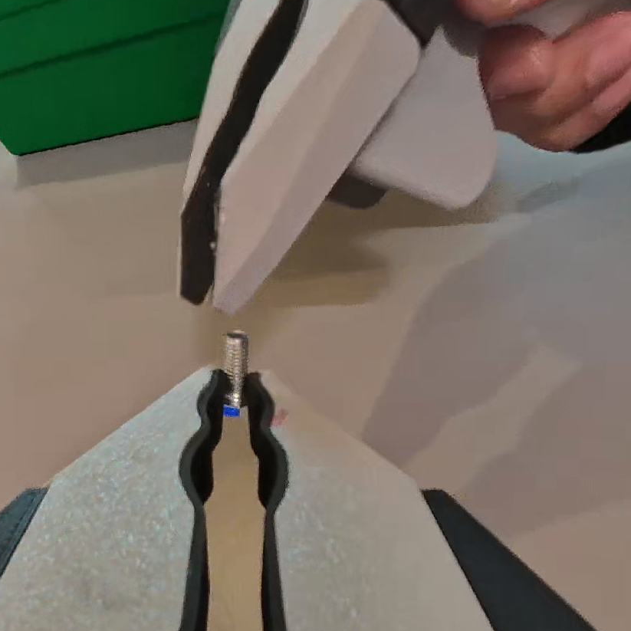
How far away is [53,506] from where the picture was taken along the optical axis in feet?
0.276

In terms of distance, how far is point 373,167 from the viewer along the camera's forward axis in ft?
0.477

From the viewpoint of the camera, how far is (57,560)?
0.074 m

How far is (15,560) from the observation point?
0.073 meters

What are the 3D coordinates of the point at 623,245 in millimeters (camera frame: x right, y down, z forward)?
(104, -20, 238)

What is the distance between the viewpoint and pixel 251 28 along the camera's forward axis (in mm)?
163

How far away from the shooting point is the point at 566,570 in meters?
0.165

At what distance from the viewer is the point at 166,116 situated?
369 mm

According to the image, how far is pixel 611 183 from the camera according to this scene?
26.1 centimetres

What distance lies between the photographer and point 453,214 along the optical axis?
0.884ft
